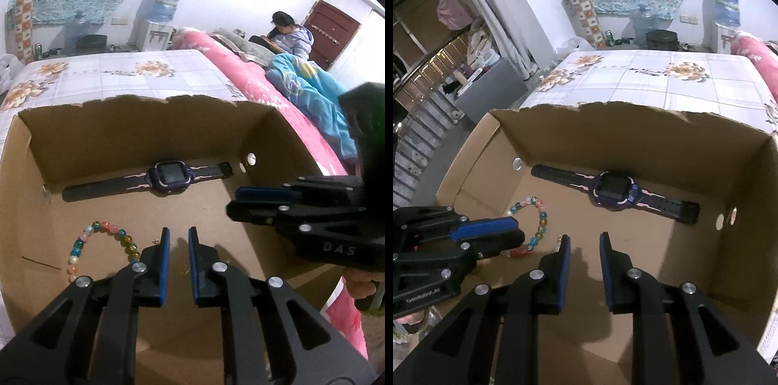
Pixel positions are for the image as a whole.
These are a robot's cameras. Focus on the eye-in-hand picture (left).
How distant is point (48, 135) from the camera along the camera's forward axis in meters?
0.111

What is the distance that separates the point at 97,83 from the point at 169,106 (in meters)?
0.255

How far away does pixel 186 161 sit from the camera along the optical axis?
24.8 centimetres

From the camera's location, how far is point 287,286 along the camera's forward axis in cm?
6.4

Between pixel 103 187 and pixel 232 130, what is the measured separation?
17.7 centimetres

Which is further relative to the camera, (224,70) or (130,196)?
(224,70)

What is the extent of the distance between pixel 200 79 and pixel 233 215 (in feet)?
1.299

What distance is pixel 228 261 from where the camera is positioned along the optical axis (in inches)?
8.22

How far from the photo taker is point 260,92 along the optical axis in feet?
1.392

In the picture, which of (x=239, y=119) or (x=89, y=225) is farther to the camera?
(x=239, y=119)

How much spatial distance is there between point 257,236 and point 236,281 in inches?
7.31

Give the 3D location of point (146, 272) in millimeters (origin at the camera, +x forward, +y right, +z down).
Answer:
(75, -20, 36)

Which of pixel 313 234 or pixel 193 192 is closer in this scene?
pixel 313 234

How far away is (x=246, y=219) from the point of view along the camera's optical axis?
13.3 cm

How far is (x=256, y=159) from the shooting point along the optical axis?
268 mm

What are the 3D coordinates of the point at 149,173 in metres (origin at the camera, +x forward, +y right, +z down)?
(0.215, -0.051, -0.023)

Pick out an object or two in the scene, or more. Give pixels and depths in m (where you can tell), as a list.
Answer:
- small metal earring (155, 241)
- floral checked cloth (124, 73): 0.323 m
- dark purple smartwatch (171, 176): 0.217 m
- coloured bead bracelet (102, 242)
- pink quilted bed (252, 80): 0.449 m
- seated person (290, 32)

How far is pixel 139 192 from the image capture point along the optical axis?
208 mm
